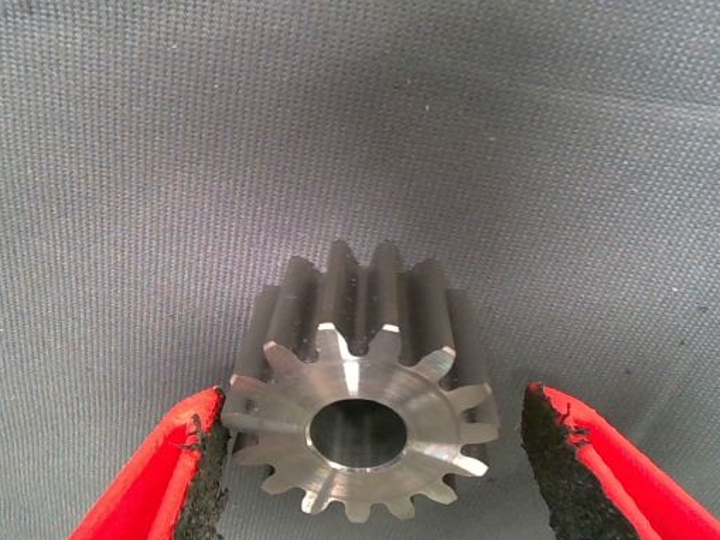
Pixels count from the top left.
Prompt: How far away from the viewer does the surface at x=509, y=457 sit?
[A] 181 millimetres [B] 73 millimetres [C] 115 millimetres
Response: C

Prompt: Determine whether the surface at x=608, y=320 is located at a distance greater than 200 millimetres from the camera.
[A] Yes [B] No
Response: B

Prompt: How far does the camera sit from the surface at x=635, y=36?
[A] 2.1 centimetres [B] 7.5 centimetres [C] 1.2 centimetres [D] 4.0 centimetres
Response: B

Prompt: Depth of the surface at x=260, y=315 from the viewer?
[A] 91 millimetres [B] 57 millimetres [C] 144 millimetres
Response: A

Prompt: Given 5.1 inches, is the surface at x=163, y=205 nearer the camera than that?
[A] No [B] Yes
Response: B

